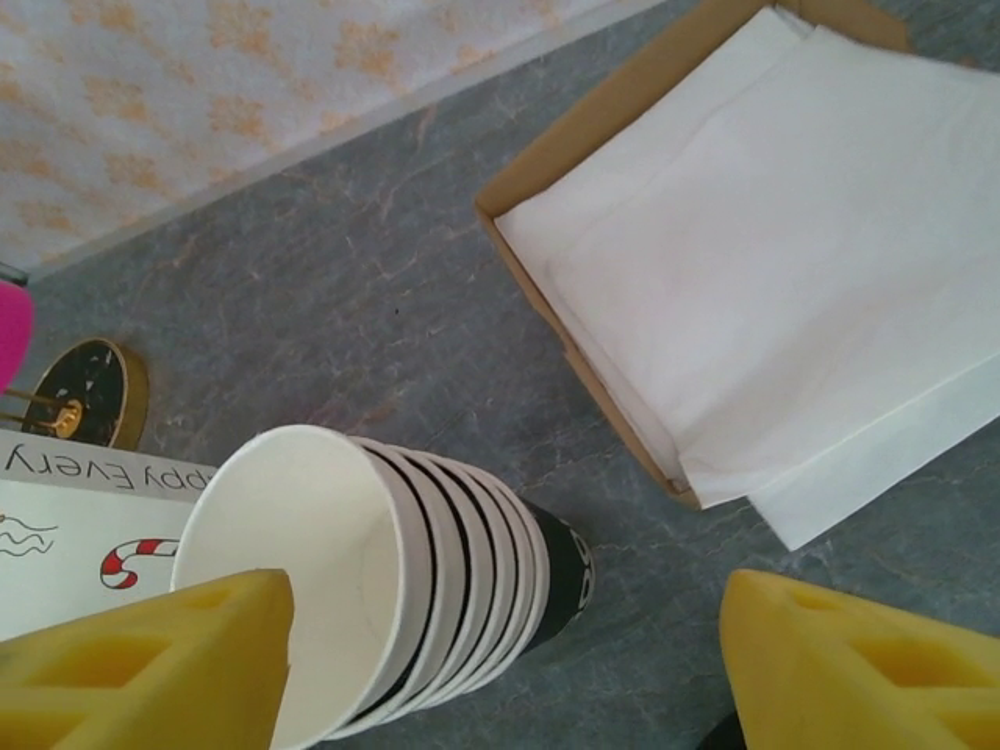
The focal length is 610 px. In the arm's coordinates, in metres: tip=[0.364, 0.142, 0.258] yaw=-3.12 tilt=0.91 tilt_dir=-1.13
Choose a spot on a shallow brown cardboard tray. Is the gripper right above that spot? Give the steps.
Shallow brown cardboard tray: pixel (689, 39)
Spot straight below the gripper: (738, 597)
Offset right in the image ≈ 0.018 m (as if seen from straight overhead; perspective puts the point's pixel left of the landing spot)
Offset up in the image ≈ 0.299 m
Image right, in the arm's axes = (cos(yaw), sin(yaw)) = (cos(-3.12), sin(-3.12)) = (-1.000, -0.022)
Image up, in the arm's axes = (-sin(yaw), cos(yaw)) = (0.022, -1.000)
Move = offset right · image right + offset up · image up = 0.018 · (-1.000, -0.022) + 0.299 · (0.022, -1.000) = (-0.011, -0.299) m
Target = tip + move = (0.364, 0.142) + (-0.011, -0.299) = (0.353, -0.157) m
Distance to move = √((-0.011)² + (-0.299)²) = 0.299 m
Lined up (within 0.02 m)? 0.299 ≥ 0.02, so no
